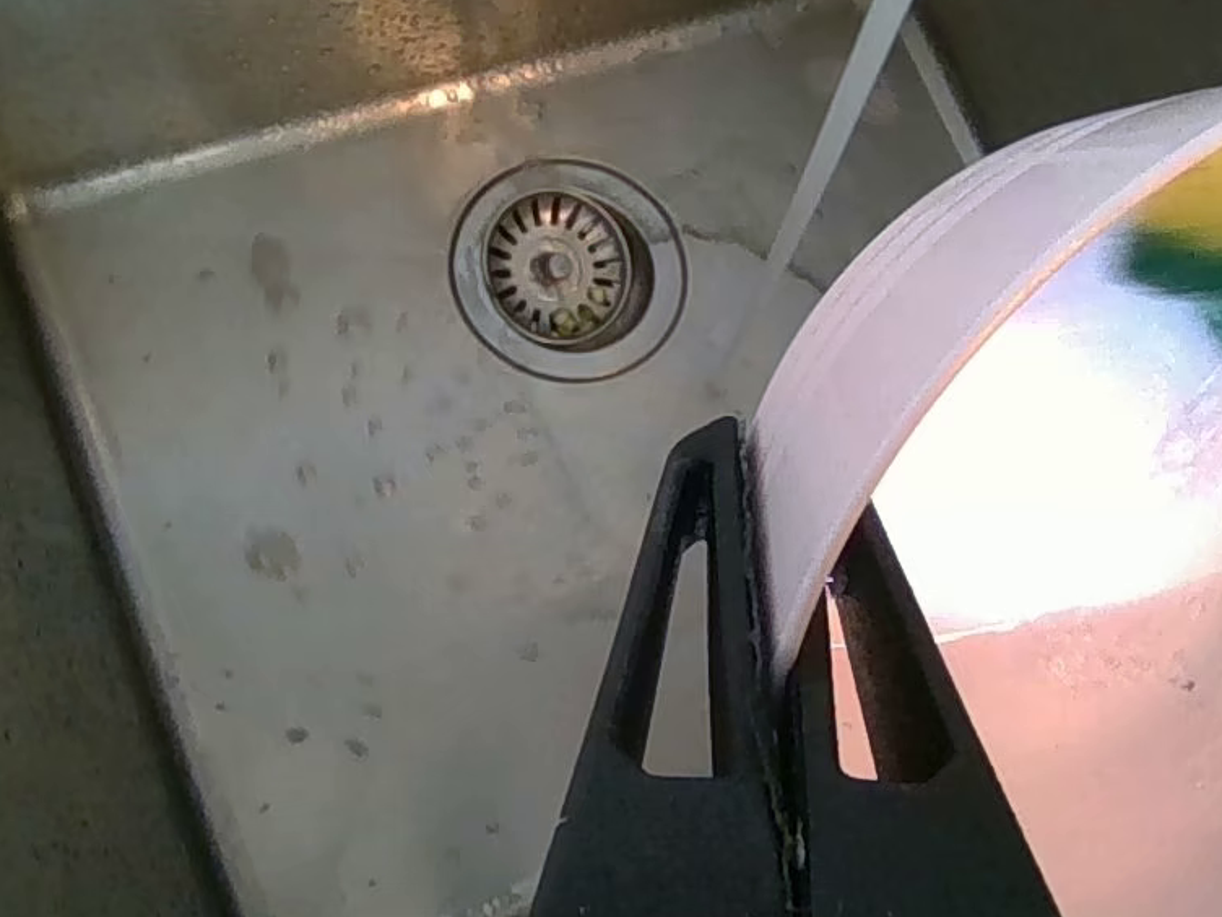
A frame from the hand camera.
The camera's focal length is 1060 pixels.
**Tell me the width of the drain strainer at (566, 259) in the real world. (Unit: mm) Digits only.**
113

